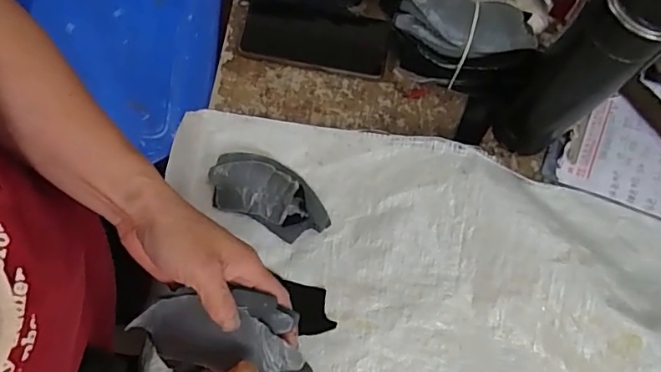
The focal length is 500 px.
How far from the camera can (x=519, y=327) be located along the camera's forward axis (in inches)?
19.07

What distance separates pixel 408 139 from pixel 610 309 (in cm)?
24.4

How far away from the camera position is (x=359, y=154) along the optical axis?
52.1cm

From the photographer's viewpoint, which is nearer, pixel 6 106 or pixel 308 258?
pixel 6 106

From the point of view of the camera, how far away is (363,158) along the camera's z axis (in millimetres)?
520

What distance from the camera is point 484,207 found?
49.7cm

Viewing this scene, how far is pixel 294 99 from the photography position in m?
0.55

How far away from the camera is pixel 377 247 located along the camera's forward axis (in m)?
0.50

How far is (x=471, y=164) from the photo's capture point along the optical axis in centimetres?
50.4

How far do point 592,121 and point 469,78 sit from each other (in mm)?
146

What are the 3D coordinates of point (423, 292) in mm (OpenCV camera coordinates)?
(90, 103, 495)

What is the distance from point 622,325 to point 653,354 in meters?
0.04

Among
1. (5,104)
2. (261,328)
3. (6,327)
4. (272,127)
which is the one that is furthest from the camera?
(272,127)

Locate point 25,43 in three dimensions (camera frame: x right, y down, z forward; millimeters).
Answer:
(-182, -85, 295)

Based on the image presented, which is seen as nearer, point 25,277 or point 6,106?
point 25,277

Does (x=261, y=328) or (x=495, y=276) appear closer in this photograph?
(x=261, y=328)

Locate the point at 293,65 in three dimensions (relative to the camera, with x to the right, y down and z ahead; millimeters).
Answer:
(-41, -135, 561)

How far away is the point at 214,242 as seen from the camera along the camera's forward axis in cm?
33.0

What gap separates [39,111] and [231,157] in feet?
0.72

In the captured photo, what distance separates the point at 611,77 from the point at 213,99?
0.38 meters

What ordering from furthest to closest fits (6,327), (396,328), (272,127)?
1. (272,127)
2. (396,328)
3. (6,327)

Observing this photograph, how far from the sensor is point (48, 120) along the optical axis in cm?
30.2

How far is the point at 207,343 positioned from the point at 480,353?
0.872ft
